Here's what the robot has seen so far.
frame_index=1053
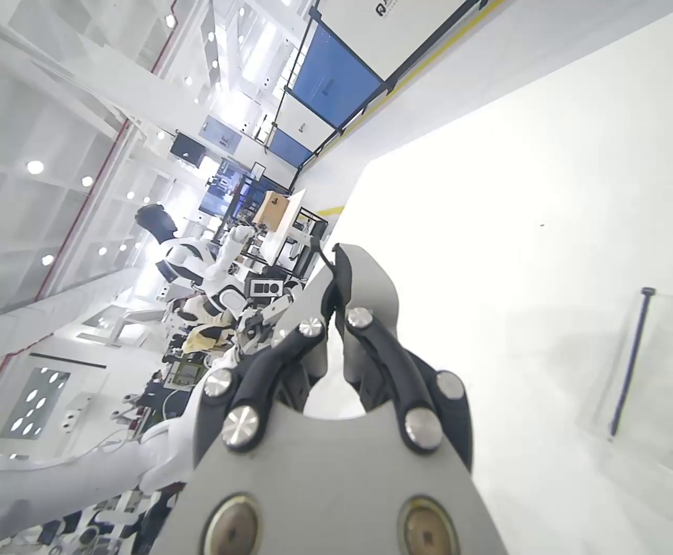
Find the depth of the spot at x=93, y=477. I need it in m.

0.43

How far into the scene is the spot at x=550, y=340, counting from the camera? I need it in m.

0.20

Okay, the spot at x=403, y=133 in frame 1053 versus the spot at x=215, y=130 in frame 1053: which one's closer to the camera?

spot at x=403, y=133 in frame 1053

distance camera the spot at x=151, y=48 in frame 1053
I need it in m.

3.84

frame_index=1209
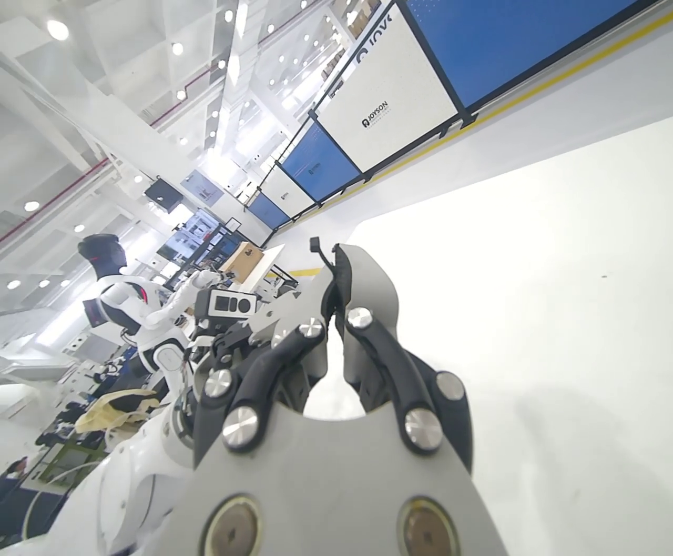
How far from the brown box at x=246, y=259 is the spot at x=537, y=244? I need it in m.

1.69

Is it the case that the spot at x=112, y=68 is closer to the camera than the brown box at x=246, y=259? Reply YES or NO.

NO

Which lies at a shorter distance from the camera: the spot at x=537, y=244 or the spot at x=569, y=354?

spot at x=569, y=354

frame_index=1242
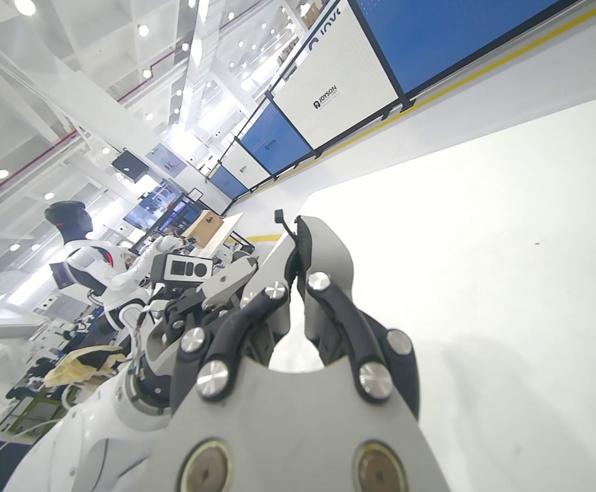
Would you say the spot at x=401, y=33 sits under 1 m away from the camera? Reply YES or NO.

NO

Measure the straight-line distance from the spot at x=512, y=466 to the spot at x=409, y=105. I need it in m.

2.59

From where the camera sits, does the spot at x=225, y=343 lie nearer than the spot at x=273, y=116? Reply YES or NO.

YES

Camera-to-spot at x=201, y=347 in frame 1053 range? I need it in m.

2.79

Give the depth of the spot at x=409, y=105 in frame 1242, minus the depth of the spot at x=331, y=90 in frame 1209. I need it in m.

-0.45

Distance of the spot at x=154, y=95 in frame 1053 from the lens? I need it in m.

3.61

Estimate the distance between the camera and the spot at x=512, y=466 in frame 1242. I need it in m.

0.15

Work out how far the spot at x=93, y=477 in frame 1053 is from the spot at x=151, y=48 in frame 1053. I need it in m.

5.86

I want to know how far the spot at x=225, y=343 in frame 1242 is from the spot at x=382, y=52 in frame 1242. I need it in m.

2.55

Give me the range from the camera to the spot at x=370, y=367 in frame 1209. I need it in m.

0.08

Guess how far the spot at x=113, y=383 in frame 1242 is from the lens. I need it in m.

0.22

